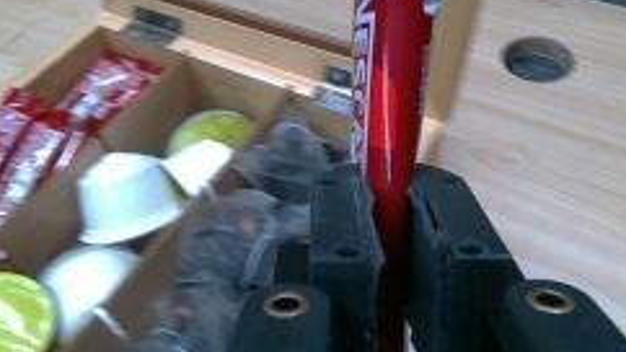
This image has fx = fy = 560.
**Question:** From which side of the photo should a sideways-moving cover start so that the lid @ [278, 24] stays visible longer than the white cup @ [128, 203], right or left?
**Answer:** left

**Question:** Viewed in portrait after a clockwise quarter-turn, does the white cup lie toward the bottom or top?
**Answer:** top

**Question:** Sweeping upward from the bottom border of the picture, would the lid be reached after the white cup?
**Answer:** yes

